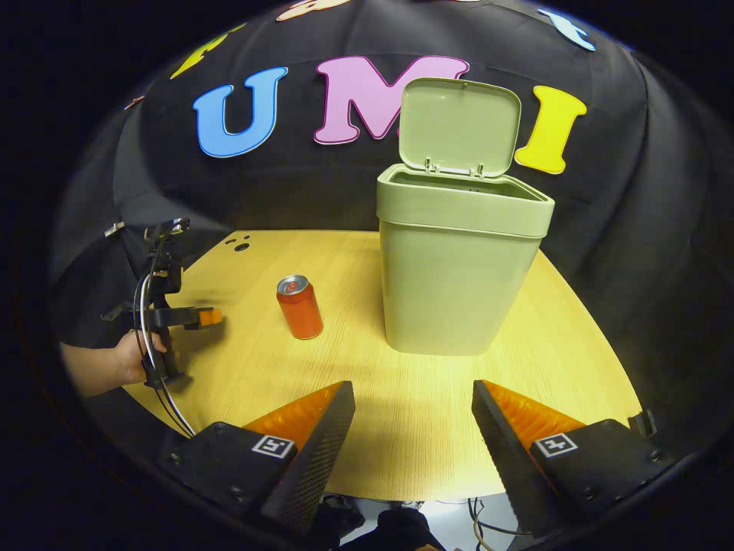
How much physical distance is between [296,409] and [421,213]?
21.3 centimetres

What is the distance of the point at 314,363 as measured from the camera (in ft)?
1.22

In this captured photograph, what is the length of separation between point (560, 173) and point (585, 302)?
0.55m

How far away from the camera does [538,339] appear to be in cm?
36.0

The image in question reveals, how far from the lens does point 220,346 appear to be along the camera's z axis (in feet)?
1.32

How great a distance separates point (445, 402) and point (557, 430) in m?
0.27

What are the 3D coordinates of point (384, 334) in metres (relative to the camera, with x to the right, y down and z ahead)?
(0.028, 0.116, 0.422)

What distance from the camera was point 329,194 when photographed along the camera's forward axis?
67.2 cm

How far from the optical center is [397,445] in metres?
0.24

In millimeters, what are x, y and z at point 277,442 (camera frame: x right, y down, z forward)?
(-39, 72, 70)

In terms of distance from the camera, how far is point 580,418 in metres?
0.20

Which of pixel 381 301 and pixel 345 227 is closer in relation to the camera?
pixel 381 301

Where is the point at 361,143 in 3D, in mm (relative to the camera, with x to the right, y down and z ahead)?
(-29, -365, 524)

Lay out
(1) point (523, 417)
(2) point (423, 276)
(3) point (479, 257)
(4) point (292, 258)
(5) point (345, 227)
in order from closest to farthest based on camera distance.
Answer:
(1) point (523, 417) < (3) point (479, 257) < (2) point (423, 276) < (4) point (292, 258) < (5) point (345, 227)

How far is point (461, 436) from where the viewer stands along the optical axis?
0.788 ft

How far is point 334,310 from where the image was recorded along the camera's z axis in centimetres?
48.4

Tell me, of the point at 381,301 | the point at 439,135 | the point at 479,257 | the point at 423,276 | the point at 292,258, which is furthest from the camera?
the point at 292,258

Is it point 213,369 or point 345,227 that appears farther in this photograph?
point 345,227

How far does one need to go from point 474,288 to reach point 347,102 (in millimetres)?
539

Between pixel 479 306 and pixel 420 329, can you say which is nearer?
pixel 479 306

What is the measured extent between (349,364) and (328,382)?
0.05 meters

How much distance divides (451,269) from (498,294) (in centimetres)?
7.6

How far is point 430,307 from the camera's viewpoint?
30.6 centimetres
